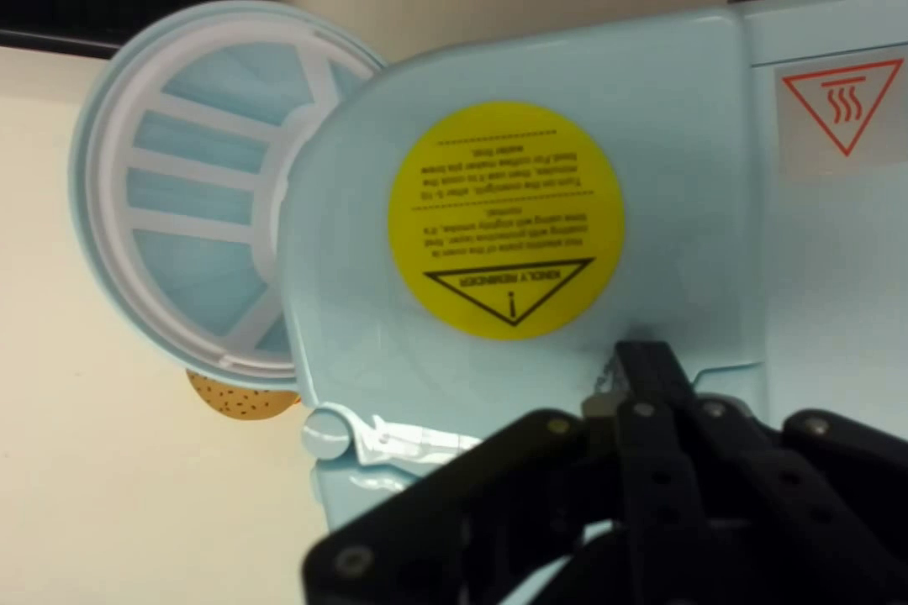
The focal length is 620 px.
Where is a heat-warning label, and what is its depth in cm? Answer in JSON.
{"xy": [844, 113], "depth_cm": 16.6}
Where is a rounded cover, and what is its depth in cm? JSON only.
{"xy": [674, 209], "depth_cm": 16.6}
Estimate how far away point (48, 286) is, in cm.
39.4
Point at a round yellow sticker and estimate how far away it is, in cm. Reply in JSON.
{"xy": [506, 220], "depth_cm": 16.7}
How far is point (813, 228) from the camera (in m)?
0.172
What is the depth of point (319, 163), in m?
0.167
